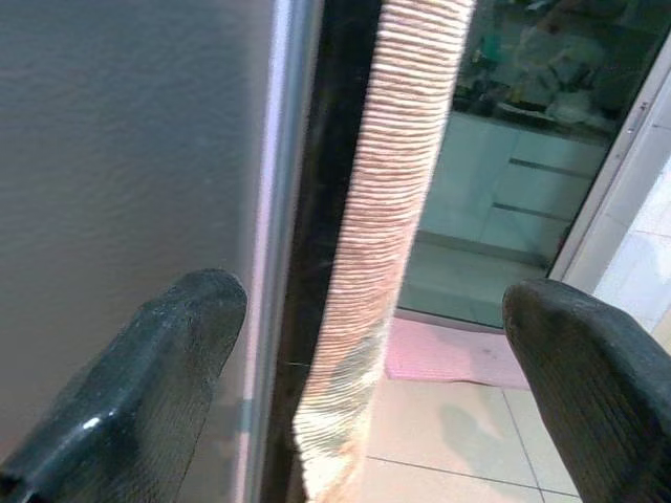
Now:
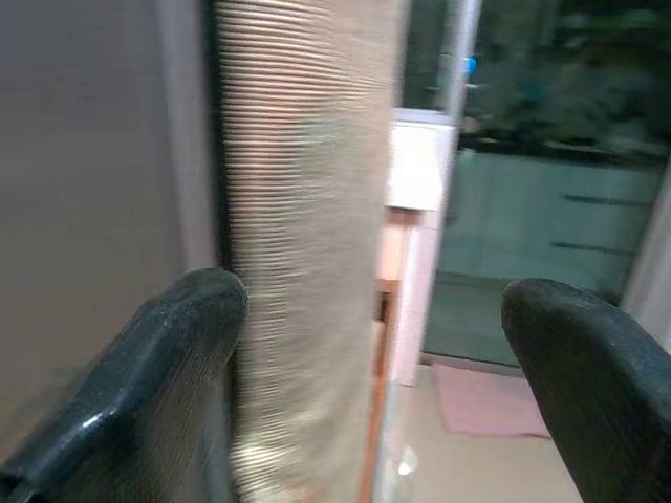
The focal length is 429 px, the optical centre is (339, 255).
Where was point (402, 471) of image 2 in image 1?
hidden
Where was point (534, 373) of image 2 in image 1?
on the gripper
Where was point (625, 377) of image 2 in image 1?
on the gripper
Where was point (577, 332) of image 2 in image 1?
on the gripper
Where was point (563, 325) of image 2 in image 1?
on the gripper
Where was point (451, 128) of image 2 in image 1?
hidden
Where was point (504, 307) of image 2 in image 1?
on the gripper
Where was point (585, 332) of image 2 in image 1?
on the gripper
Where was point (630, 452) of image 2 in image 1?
on the gripper
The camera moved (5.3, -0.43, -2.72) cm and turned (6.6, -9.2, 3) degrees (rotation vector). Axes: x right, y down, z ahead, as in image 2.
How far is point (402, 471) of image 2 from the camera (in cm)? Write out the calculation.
Match in image 1: hidden, so can't triangulate
Depth by eye ≈ 99.0 cm
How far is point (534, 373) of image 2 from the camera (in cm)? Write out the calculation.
Match in image 1: it moves with the camera, so can't triangulate
Depth by eye ≈ 8.7 cm
